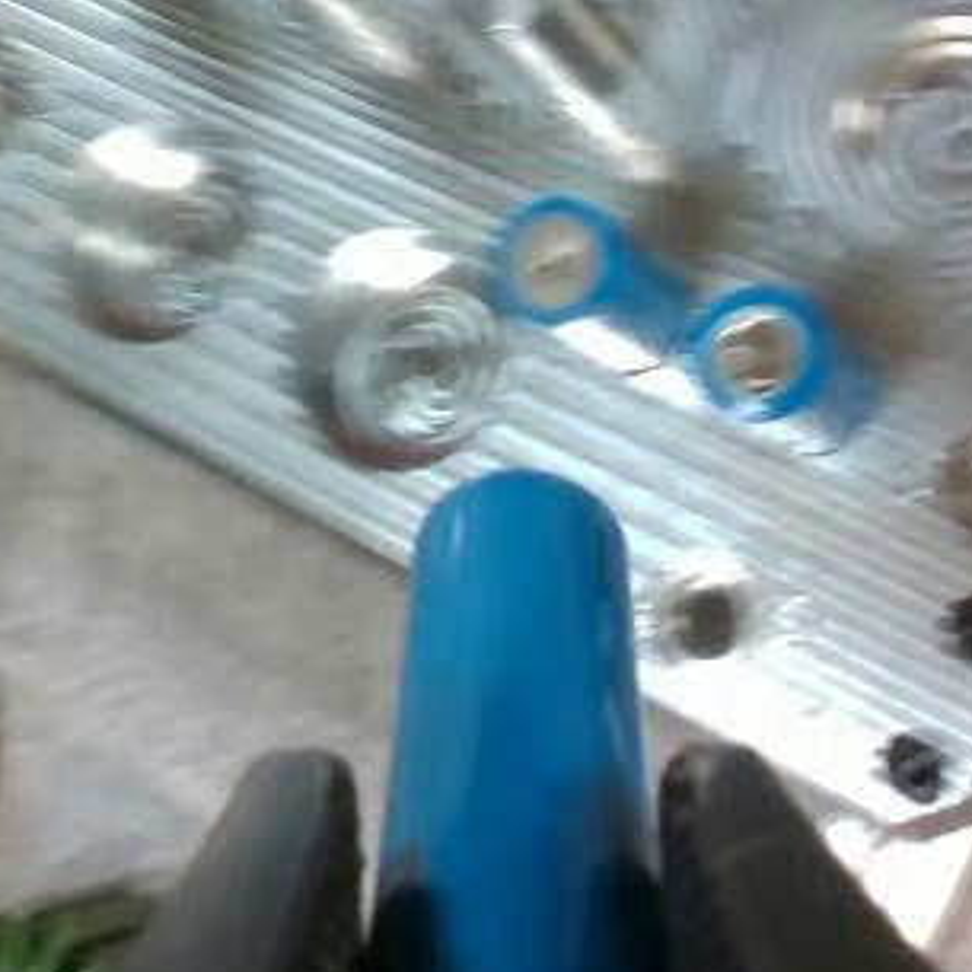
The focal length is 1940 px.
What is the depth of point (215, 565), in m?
0.39
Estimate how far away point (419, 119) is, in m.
0.32
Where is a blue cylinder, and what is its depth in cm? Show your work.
Location: (772, 358)
Edges: (734, 417), (829, 322)
Span in the image = √((829 − 734)² + (417 − 322)²) = 134 px
Actual span ≈ 1.7 cm
Distance from the camera = focal length × actual span / span in the image = 1940 × 1.7 / 134 = 24.6 cm
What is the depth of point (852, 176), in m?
0.30
